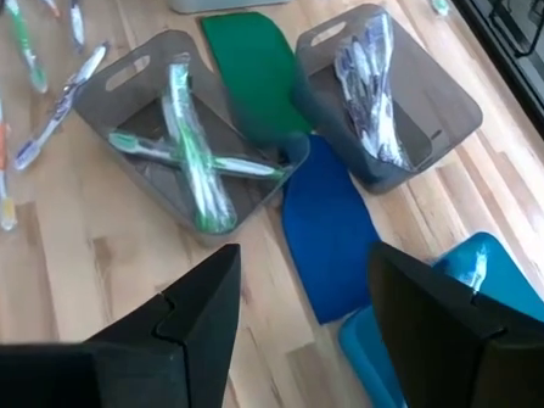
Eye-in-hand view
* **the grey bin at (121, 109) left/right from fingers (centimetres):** left 17
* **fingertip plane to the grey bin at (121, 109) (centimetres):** 32
